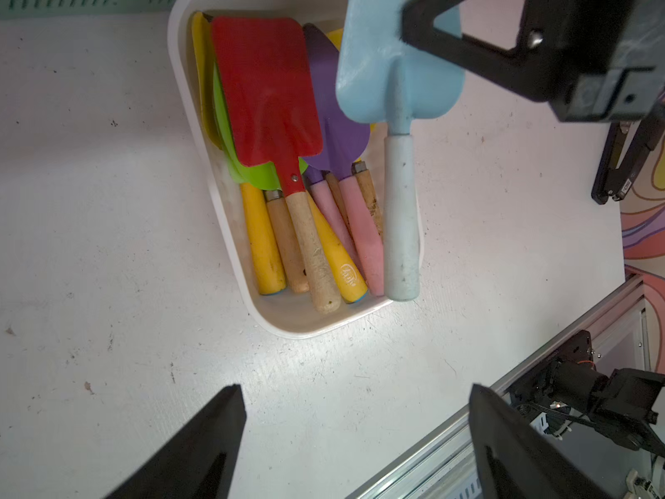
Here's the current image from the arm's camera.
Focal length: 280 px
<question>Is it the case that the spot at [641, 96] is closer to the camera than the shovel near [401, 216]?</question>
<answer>yes</answer>
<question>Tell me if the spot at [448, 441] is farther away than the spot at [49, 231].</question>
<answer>yes</answer>
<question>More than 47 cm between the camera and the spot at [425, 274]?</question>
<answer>no</answer>
